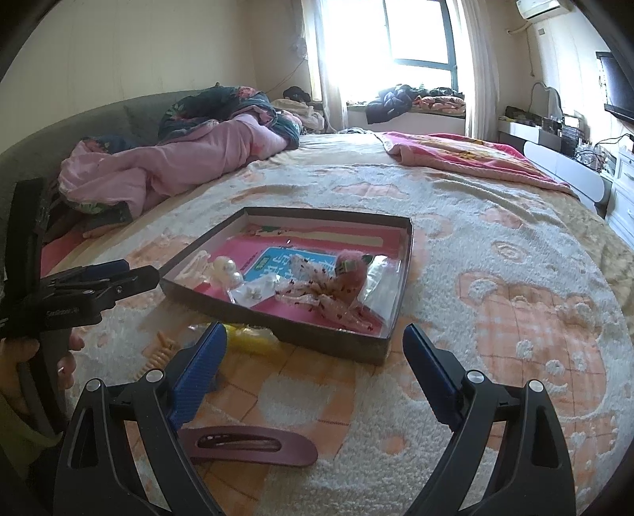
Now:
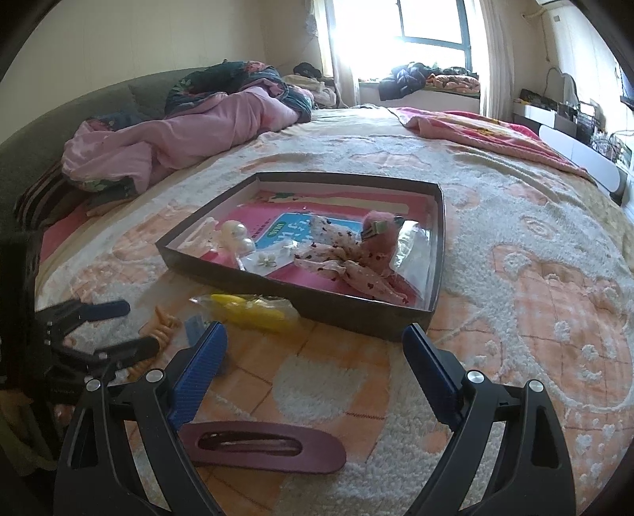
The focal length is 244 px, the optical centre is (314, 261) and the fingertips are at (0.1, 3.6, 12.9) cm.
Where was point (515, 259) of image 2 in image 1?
[481, 285]
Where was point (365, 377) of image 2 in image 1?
[334, 392]
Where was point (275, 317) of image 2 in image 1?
[260, 343]
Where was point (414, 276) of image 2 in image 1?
[380, 306]
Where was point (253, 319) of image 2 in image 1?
[242, 344]
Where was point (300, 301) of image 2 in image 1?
[280, 330]
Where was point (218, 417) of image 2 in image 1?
[213, 423]
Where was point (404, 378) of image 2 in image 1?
[367, 392]
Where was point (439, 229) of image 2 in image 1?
[406, 262]
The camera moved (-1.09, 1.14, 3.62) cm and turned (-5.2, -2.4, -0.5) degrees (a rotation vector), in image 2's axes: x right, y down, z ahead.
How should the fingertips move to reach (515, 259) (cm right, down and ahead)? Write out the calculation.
In image 1: (481, 285)
Lens distortion: too large to triangulate
Estimated depth ≈ 20.9 cm
Right of the camera ≈ 23.2 cm
Down from the camera ≈ -0.2 cm
Offset = (right, down, depth) - fingertips = (23.2, -0.2, 20.9) - (0.1, 3.6, 12.9) = (23.1, -3.8, 8.0) cm
Between the fingers? no
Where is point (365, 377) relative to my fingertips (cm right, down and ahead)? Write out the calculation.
In image 1: (334, 392)
Lens distortion: too large to triangulate
Estimated depth ≈ 14.4 cm
Right of the camera ≈ 3.3 cm
Down from the camera ≈ 7.6 cm
Offset = (right, down, depth) - fingertips = (3.3, 7.6, 14.4) - (0.1, 3.6, 12.9) = (3.2, 4.0, 1.5) cm
Between the fingers? no
